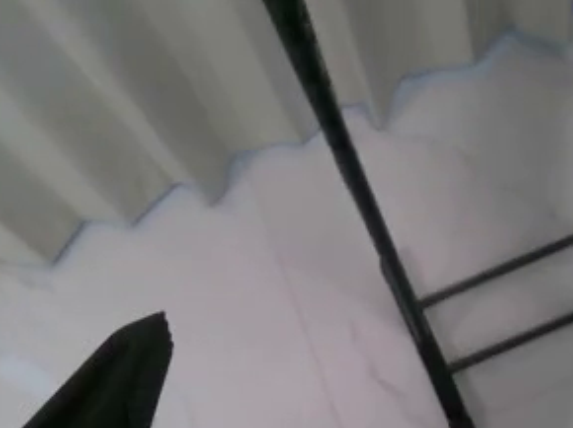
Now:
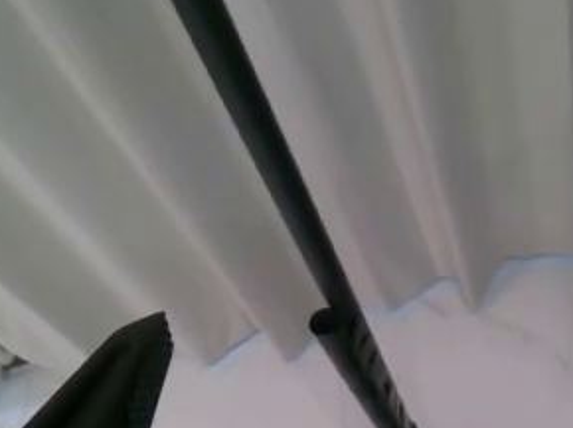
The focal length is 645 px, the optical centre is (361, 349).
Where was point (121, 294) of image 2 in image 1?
[27, 159]
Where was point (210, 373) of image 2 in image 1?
[134, 233]
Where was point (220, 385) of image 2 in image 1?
[147, 241]
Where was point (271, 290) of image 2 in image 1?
[183, 133]
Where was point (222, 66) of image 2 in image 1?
out of view
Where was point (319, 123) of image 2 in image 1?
out of view
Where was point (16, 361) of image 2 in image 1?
out of view
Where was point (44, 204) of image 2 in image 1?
out of view
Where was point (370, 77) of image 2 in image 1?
out of view
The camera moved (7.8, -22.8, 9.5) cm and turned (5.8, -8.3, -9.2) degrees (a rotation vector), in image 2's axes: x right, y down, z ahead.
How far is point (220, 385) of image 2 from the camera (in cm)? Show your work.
In image 1: (147, 241)
Lens distortion: small
Corrected for the turn = (147, 241) rotated by (-5.8, 8.3, 9.2) degrees = (262, 286)
Parallax in y = 286 - 385 = -99 px
Pixels from centre = 286 - 349 = -63 px
Depth = (focal length * move down - pixels from centre * move ahead) / parallax = (645 * (-22.8) - (-63) * 9.5) / (-99) = (-14706 - (-598.5)) / (-99) = -14107.5 / (-99) = 142.5 cm
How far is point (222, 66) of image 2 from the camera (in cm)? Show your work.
In image 1: out of view, so can't triangulate
Depth: about 29.8 cm
